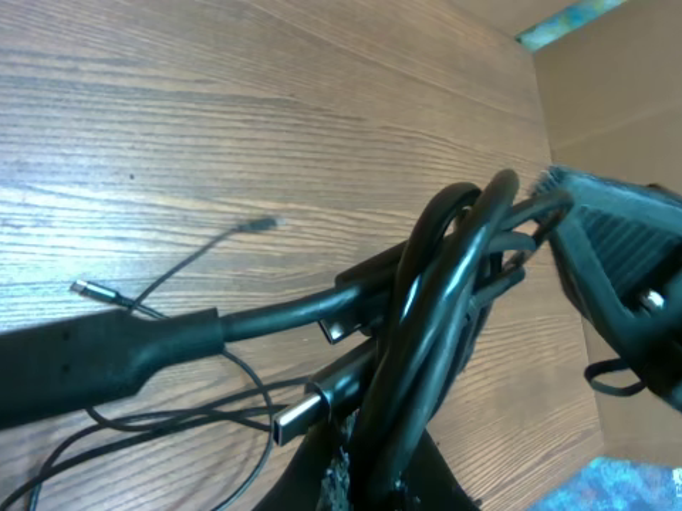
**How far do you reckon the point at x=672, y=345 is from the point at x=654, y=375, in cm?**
1.4 cm

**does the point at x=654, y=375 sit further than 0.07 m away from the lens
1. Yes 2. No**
1

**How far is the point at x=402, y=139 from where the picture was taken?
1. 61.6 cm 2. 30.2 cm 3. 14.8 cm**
1

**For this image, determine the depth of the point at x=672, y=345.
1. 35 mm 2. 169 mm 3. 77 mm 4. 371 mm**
2

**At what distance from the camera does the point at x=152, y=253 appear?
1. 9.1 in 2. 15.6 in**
2

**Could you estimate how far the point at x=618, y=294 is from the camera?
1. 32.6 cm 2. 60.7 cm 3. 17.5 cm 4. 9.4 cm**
3

